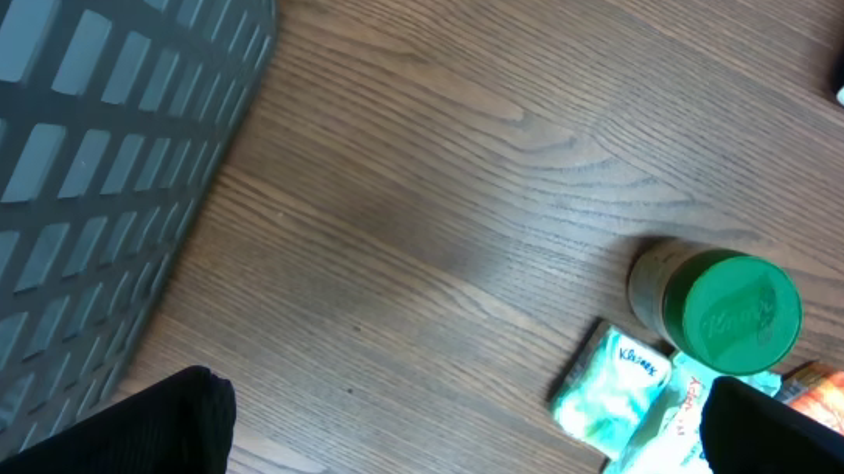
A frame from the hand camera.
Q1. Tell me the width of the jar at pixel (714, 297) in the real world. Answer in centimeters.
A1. Something like 6.0 centimeters.

